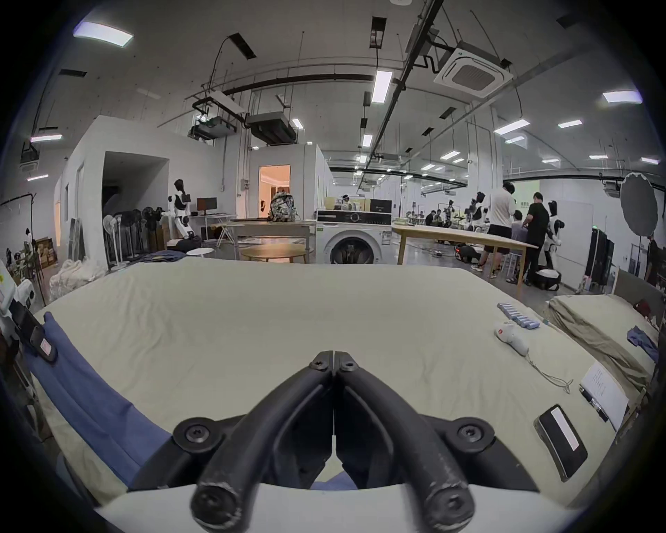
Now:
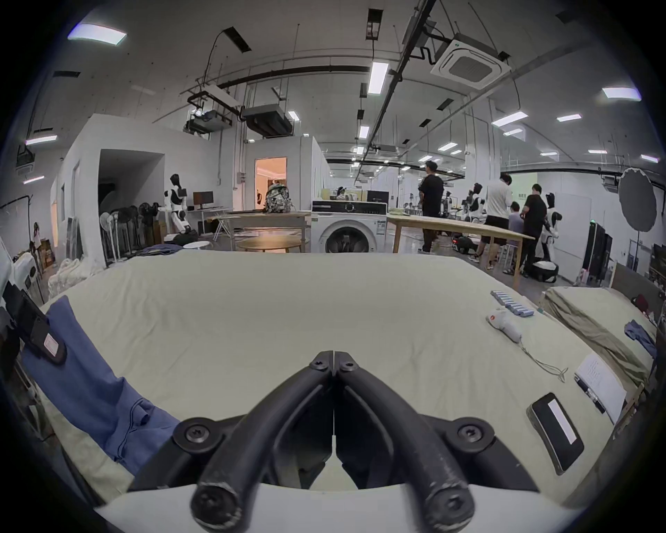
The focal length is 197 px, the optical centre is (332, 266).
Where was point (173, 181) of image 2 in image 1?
[177, 186]
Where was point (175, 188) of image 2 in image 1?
[179, 194]
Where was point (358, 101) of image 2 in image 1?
[361, 109]
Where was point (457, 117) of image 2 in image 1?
[459, 126]
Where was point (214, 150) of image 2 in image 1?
[218, 156]
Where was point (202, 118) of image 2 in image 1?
[207, 124]
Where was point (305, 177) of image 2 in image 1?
[309, 185]
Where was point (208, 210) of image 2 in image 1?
[212, 216]
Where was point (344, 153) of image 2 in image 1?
[348, 161]
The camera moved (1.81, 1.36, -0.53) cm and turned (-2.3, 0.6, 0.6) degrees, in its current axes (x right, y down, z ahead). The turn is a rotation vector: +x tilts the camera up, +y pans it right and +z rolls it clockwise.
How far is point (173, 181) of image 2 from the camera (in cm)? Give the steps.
Match in image 1: (177, 186)
Lens distortion: too large to triangulate
Estimated depth ≈ 275.1 cm
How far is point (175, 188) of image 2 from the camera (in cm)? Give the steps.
Match in image 1: (179, 194)
Lens distortion: too large to triangulate
Estimated depth ≈ 278.2 cm
